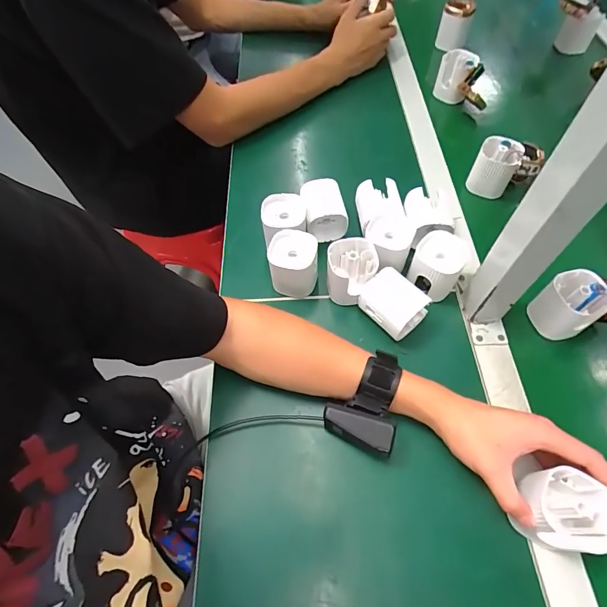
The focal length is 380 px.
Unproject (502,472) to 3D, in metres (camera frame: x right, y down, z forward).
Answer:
(0.166, 0.141, 0.316)

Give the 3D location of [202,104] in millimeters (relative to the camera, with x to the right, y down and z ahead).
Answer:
(-155, -304, 578)

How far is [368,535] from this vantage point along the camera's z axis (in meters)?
0.35

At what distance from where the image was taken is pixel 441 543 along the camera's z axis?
1.093 feet

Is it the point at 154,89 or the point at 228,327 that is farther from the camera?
the point at 154,89

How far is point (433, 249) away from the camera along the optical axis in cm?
44.2

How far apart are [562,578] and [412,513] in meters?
0.13

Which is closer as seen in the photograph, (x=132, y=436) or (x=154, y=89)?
(x=132, y=436)

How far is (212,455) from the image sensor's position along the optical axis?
0.39 meters

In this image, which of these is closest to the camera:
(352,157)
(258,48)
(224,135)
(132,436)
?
(132,436)

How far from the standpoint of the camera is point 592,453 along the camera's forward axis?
0.31 metres

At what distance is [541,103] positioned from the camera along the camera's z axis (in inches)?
34.89

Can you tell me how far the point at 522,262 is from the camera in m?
0.35

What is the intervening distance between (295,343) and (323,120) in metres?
0.52

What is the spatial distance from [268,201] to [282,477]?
32.2 cm

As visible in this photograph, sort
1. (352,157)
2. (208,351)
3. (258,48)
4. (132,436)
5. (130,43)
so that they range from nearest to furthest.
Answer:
(132,436) < (208,351) < (130,43) < (352,157) < (258,48)

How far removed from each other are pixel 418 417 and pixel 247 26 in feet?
2.98

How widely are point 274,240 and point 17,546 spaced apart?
34.1 centimetres

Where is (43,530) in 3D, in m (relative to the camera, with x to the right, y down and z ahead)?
(-0.166, 0.145, 0.242)

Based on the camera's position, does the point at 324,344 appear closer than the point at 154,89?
Yes

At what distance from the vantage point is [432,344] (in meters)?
0.44

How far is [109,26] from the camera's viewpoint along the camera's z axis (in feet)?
1.65

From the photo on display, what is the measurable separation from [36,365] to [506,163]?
57.3 centimetres
